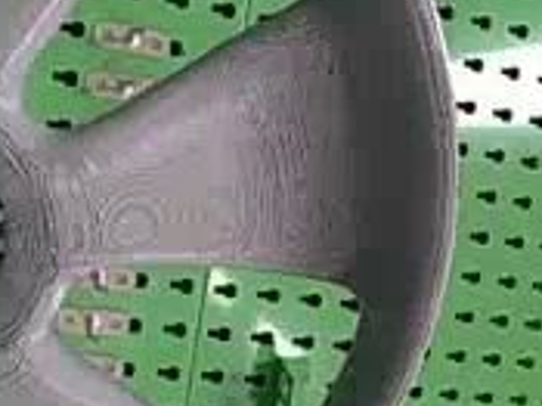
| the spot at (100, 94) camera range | 691 millimeters |
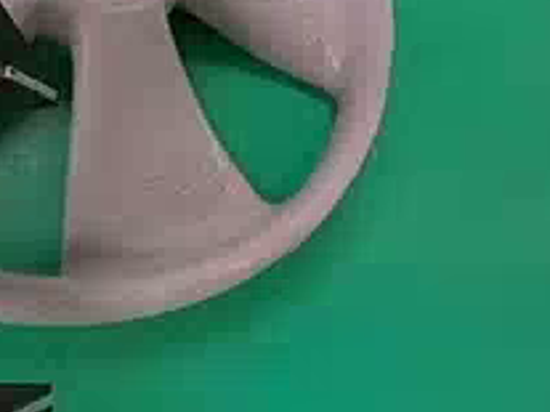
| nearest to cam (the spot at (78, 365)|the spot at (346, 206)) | the spot at (78, 365) |
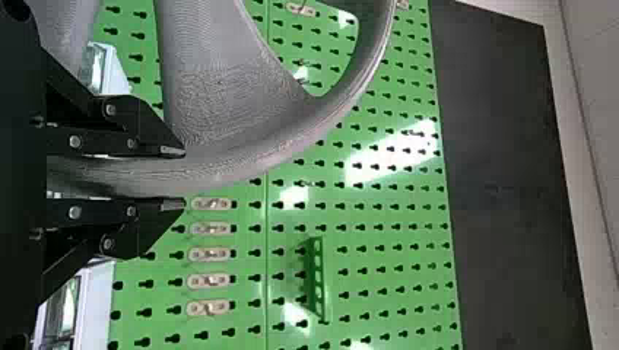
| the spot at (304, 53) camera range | 778 millimeters |
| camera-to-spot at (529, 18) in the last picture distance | 1316 millimeters |
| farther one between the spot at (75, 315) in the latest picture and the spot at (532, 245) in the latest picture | the spot at (532, 245) in the latest picture |
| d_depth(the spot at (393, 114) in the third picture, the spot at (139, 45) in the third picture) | 191 millimeters |
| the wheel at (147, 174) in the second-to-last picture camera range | 302 millimeters |
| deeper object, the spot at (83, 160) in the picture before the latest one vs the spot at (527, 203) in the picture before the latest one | the spot at (527, 203) in the picture before the latest one |
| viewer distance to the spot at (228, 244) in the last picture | 635 millimeters |
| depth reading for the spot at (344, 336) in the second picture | 327 millimeters |
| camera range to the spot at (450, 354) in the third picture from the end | 815 millimeters |
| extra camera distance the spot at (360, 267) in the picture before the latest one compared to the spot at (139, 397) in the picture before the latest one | 60 millimeters |
